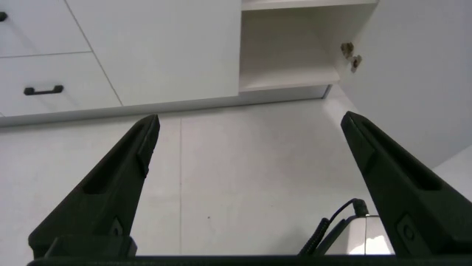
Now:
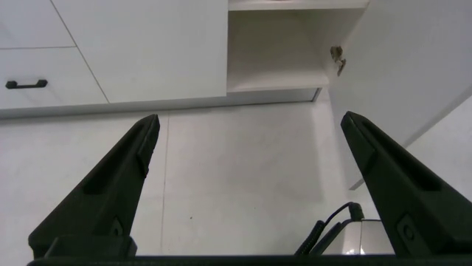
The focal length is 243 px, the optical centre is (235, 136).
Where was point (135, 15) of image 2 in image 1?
[150, 19]
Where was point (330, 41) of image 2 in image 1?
[340, 37]
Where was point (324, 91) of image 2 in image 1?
[336, 88]
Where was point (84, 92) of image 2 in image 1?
[99, 96]
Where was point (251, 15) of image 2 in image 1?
[258, 14]
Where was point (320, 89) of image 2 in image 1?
[331, 85]
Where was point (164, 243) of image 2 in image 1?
[183, 243]
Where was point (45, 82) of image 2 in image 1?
[61, 87]
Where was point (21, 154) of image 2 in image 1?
[39, 158]
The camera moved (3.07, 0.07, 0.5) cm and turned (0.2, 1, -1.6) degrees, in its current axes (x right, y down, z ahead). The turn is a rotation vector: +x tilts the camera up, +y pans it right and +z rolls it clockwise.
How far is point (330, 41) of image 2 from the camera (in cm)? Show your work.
Same point in image 1: (340, 37)
Lens distortion: small
Corrected for the turn = (340, 37) rotated by (-0.2, -1, 1.6) degrees = (338, 42)
Disparity in x = 338 − 330 = 8 px, too small to triangulate
Estimated depth ≈ 83.2 cm
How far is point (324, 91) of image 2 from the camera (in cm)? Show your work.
Same point in image 1: (336, 88)
Lens distortion: small
Corrected for the turn = (336, 88) rotated by (-0.2, -1, 1.6) degrees = (332, 92)
Disparity in x = 332 − 324 = 8 px, too small to triangulate
Estimated depth ≈ 100.4 cm
